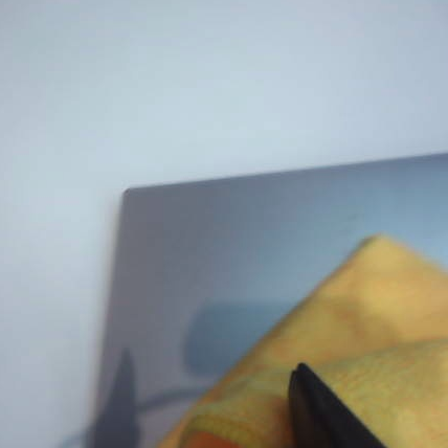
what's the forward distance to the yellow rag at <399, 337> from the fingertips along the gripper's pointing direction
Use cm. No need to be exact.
6 cm.
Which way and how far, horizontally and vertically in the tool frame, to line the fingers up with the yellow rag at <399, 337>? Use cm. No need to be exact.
Right: 9 cm, down: 5 cm.
